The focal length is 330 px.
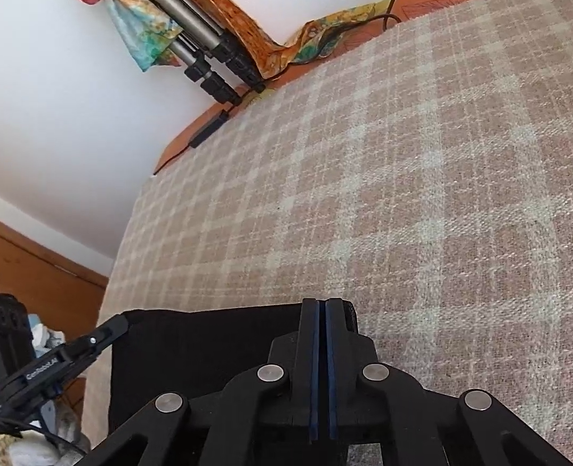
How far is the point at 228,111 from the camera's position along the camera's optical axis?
1.197ft

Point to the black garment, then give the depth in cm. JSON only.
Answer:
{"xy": [200, 348], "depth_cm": 18.8}

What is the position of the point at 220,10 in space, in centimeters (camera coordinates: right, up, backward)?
(-7.0, 21.3, -26.1)

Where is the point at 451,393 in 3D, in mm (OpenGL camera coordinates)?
(57, -58, -96)

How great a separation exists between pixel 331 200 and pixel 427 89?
0.288ft

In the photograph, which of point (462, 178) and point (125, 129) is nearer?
point (462, 178)

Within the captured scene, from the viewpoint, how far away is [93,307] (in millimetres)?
1362

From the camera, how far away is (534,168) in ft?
0.341

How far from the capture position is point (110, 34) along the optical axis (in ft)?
1.117

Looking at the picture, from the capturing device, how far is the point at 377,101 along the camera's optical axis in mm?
190

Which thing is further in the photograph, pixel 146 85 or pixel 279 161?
pixel 146 85

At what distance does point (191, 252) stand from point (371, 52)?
8.74 inches

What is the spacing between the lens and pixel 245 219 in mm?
235

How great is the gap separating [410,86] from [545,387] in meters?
0.175

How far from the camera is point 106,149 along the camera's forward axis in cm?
61.1

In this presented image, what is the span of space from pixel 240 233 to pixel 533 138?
0.191 meters

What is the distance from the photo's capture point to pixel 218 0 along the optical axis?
254 mm

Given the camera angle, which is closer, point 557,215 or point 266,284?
point 557,215
